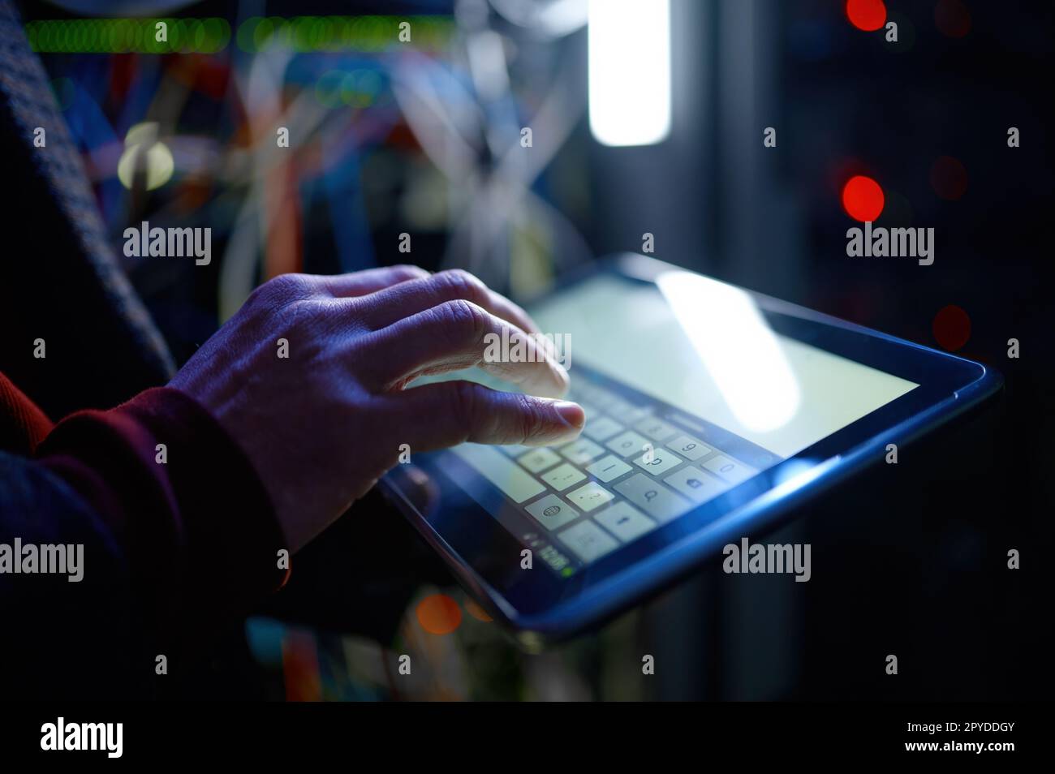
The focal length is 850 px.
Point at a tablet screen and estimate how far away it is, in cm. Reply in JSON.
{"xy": [663, 414], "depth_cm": 34.6}
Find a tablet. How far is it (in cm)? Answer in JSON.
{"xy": [669, 440], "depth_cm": 32.9}
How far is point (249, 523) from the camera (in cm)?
27.5
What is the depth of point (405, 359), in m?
0.297
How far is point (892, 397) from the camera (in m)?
0.306
